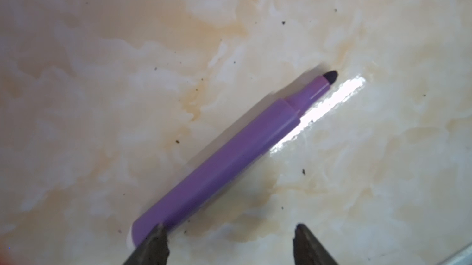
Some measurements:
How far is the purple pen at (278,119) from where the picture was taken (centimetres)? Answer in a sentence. The range from the camera to the purple pen at (278,119) is 9.8cm.
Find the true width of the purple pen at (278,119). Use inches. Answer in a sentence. The span of the purple pen at (278,119) from edge to edge is 0.6in.
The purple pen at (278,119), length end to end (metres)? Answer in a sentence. Physically, the purple pen at (278,119) is about 0.125m in length.
